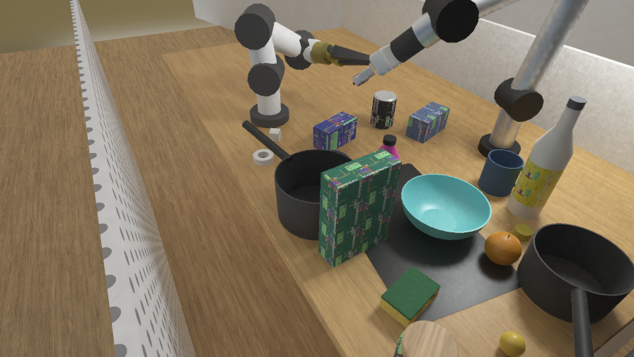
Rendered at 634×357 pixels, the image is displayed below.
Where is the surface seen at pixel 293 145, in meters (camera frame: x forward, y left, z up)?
(1.125, 0.073, 0.102)

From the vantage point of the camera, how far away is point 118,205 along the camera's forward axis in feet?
1.727

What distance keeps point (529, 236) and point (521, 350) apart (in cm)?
30.2

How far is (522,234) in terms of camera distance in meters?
0.822

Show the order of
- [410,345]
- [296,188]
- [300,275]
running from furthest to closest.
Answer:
1. [296,188]
2. [300,275]
3. [410,345]

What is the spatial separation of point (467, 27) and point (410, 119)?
411mm

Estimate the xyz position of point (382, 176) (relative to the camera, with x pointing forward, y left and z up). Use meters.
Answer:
(0.683, -0.123, 0.003)

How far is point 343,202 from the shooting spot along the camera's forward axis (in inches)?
25.90

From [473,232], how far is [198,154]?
210.1 cm

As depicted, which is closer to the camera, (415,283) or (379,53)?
(415,283)

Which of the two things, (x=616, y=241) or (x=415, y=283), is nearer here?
(x=415, y=283)

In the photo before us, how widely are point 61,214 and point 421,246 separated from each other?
2.054 metres

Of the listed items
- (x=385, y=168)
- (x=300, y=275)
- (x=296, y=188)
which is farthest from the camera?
(x=296, y=188)

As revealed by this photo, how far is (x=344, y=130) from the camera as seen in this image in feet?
3.605

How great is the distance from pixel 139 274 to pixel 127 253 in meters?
0.071

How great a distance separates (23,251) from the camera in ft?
5.975

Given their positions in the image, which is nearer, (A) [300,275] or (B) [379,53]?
(A) [300,275]

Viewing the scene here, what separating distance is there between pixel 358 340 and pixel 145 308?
1.200 ft

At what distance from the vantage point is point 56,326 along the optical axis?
1.517m

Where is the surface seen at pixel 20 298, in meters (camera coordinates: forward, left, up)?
(1.614, 1.311, -0.531)

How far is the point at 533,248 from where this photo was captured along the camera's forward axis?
697 millimetres

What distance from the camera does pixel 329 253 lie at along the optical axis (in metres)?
0.750

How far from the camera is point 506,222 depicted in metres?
0.880
